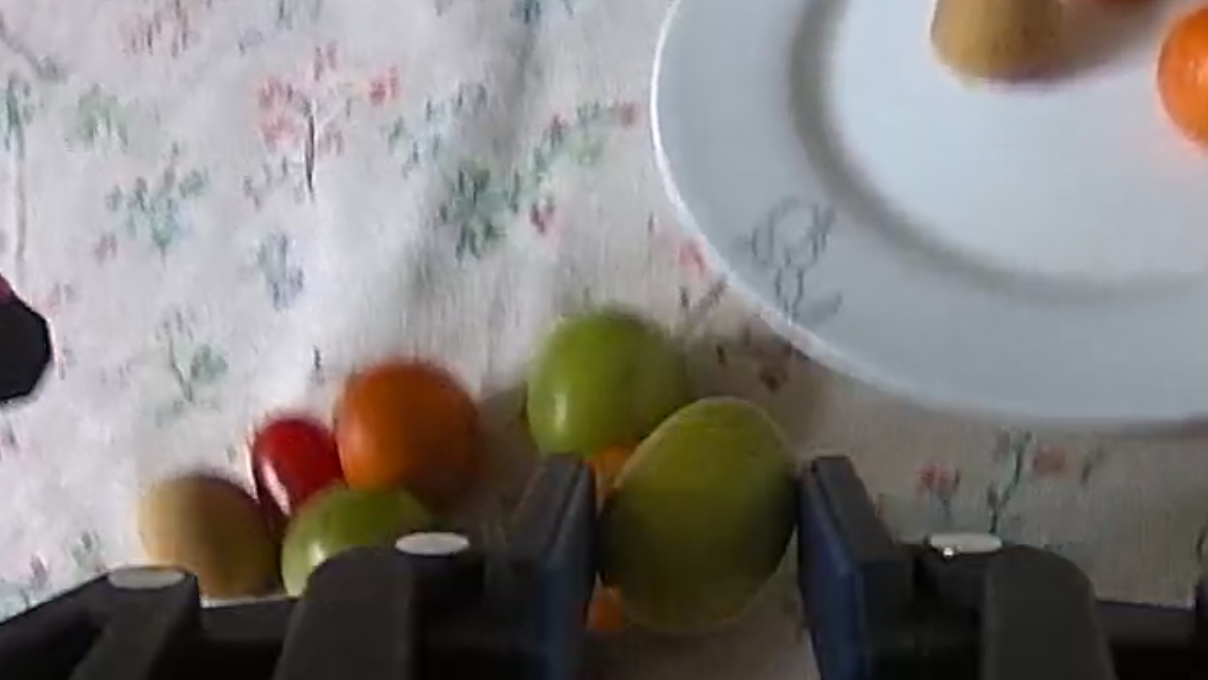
**Question:** Quick one: in the image, is the green lime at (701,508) right of the red cherry tomato at (289,453) or left of it?
**Answer:** Right

**Question:** On screen, must the red cherry tomato at (289,453) move down or up to reach the white plate at (1034,254)?
**Answer:** Up

**Question:** If the white plate at (1034,254) stays put, which way does the red cherry tomato at (289,453) go to reach it, right or left?
**Answer:** Right

**Question:** Quick one: is the green lime farther from the lens than the red cherry tomato at (289,453), or closer?
**Answer:** Closer

**Question:** If the robot picked up the green lime and carried it over to the white plate at (1034,254), would it move up or down in the image?
**Answer:** Up

**Question:** To get to the green lime, which way along the depth axis does the white plate at (1034,254) move, closer to the camera or farther from it?
**Answer:** Closer

